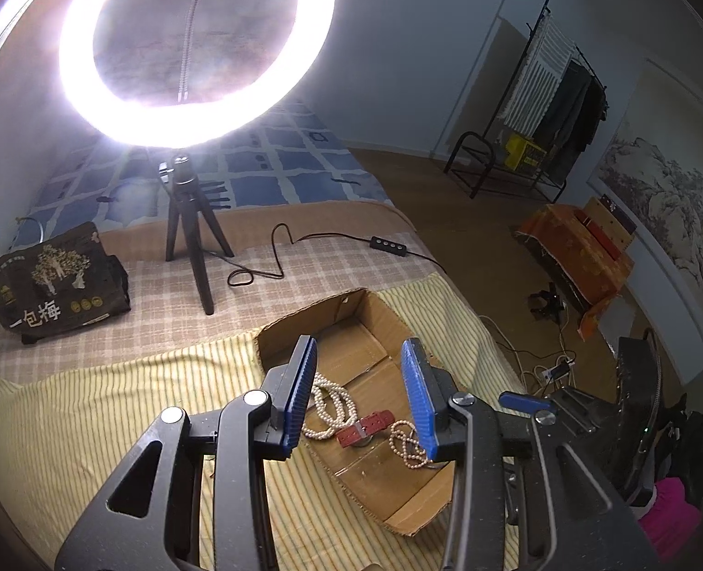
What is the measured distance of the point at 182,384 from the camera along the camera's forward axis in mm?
275

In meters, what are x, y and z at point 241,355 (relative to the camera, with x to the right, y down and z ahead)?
(-0.135, 0.087, 0.325)

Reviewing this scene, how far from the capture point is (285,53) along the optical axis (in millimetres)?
191

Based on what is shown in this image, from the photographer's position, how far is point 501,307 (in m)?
1.05

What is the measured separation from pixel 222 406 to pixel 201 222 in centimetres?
33.0

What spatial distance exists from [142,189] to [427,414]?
0.68 metres

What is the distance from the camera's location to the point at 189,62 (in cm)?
16.0

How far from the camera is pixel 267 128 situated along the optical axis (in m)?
0.84

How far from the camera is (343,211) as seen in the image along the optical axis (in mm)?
586

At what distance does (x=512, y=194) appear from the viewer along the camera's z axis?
6.723 ft

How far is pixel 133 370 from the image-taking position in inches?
10.24

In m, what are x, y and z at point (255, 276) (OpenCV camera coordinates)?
(-0.146, -0.014, 0.415)

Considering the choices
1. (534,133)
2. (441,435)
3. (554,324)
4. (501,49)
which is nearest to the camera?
(441,435)

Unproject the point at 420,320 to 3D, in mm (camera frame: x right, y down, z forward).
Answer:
(109, 56, 435)

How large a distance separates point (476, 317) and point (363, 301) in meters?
0.23

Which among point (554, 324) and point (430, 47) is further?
point (430, 47)

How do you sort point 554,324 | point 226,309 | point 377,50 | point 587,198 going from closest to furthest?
point 226,309, point 554,324, point 377,50, point 587,198

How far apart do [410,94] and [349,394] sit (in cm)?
187.8

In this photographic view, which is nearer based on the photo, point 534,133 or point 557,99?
point 557,99

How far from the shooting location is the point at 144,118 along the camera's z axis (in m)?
0.18

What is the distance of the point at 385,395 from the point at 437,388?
0.28 meters

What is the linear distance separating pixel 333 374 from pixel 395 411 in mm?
91

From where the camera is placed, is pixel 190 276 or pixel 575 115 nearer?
pixel 190 276
